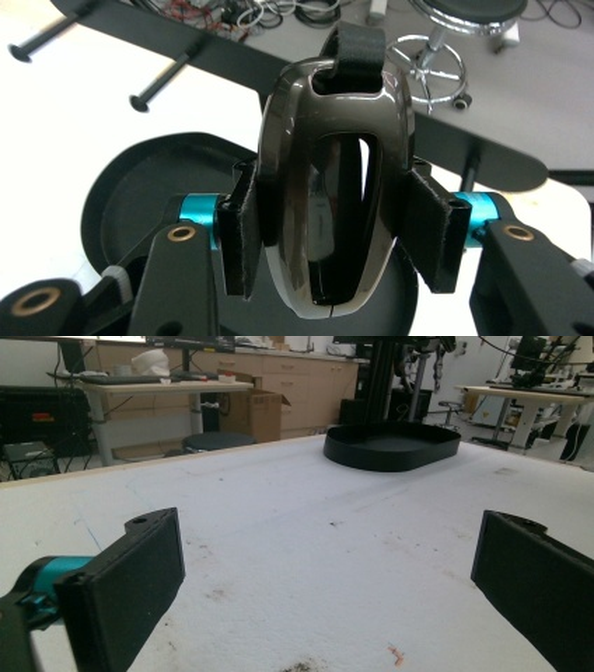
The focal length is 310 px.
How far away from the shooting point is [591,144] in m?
1.19

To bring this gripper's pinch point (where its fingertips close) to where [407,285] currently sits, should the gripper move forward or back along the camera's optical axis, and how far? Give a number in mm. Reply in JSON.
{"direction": "forward", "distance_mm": 150}

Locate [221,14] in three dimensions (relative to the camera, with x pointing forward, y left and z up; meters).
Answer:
(1.362, 0.335, 0.687)

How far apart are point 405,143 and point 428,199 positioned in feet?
0.05

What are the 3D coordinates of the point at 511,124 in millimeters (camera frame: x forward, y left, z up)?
(1215, -866, 170)

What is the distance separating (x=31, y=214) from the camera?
290 mm

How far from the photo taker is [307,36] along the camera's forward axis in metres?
1.39

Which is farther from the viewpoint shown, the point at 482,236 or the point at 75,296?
the point at 482,236

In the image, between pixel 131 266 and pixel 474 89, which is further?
pixel 474 89

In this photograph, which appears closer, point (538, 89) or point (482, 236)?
point (482, 236)

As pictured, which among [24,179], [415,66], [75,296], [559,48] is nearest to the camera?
[75,296]

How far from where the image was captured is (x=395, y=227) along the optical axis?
0.293 ft

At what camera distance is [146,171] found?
1.027ft

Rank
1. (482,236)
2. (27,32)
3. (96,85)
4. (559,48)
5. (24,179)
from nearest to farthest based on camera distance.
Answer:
1. (482,236)
2. (24,179)
3. (96,85)
4. (27,32)
5. (559,48)

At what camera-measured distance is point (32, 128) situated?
33.4 cm

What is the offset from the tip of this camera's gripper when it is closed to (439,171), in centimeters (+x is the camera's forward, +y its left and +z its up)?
(23.7, -15.5, 0.2)

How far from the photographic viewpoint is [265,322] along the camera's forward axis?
0.835 ft

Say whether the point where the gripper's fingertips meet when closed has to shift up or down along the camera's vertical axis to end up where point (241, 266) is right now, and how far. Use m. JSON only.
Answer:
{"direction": "down", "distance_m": 0.018}

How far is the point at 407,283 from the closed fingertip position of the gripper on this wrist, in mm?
197

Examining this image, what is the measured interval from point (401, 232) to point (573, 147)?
1.52m

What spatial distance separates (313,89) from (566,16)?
6.990 feet

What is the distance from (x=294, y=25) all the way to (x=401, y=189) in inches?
58.43

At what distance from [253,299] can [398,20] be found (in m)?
1.54

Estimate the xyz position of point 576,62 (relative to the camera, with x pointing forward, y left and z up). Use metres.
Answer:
(1.386, -1.280, 0.482)

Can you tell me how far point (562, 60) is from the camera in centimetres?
138.6

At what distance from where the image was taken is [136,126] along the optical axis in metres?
0.34
